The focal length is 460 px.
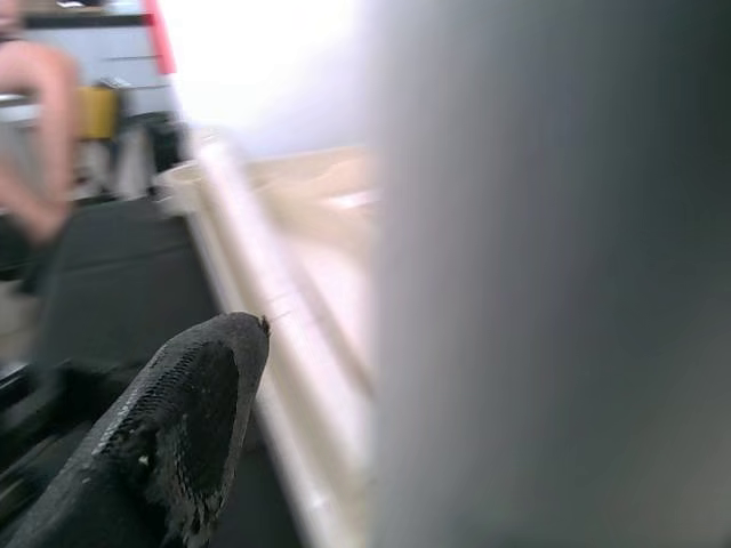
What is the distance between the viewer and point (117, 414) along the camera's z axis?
64 millimetres

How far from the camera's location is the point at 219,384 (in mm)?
77

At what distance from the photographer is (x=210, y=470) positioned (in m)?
0.072

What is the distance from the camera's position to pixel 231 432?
0.079 meters

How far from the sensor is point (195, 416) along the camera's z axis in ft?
0.230

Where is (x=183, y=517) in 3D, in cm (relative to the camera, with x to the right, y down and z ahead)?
(-2.6, 3.4, 6.6)

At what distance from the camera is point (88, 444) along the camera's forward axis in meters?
0.061

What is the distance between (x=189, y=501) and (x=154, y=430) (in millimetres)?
13

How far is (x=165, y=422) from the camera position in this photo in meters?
0.064

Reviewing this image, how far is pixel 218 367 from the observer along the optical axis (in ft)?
0.255

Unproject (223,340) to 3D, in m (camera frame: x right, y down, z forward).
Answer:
(-0.026, 0.012, 0.082)

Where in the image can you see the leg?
(549, 285)
